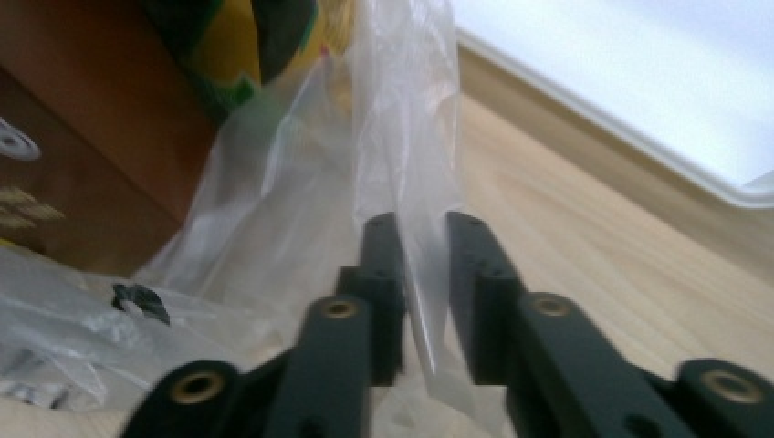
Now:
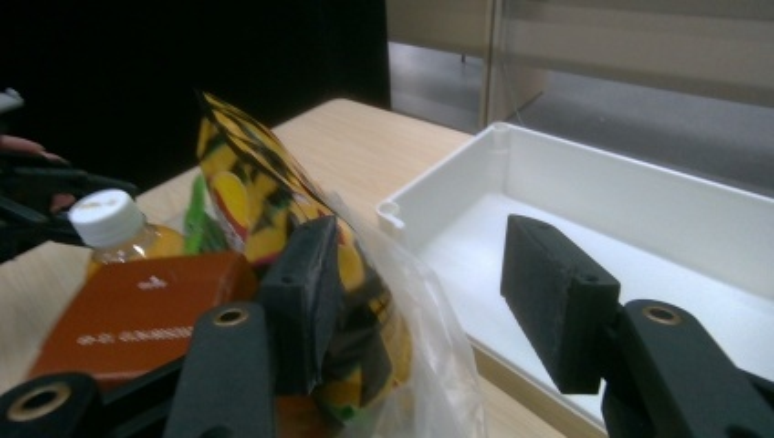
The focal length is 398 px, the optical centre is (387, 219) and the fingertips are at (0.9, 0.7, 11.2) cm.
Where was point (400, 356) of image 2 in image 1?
[336, 7]
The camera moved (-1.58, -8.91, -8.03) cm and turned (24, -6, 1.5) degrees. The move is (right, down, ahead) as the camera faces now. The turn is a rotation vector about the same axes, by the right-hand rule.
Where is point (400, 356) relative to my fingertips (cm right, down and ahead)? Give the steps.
Match in image 1: (336, 7)
Lens distortion: small
Corrected for the turn = (336, 7) rotated by (-24, 6, -1.5) degrees = (379, 192)
Shift in y = 192 - 356 = -164 px
Pixels from centre = 192 - 219 = -27 px
Depth = (focal length * move down - pixels from centre * move ahead) / shift = (398 * (-8.91) - (-27) * (-8.03)) / (-164) = (-3546.18 - 216.81) / (-164) = -3762.99 / (-164) = 22.9 cm
Right of the camera = (x - centre x) * depth / focal length = (400 - 387) * 22.9 / 398 = 0.7 cm
Down from the camera = (y - centre y) * depth / focal length = (356 - 219) * 22.9 / 398 = 7.9 cm
Offset = (right, down, depth) - fingertips = (0.7, 7.9, 22.9) - (0.9, 0.7, 11.2) = (-0.2, 7.2, 11.7) cm
Between the fingers? no
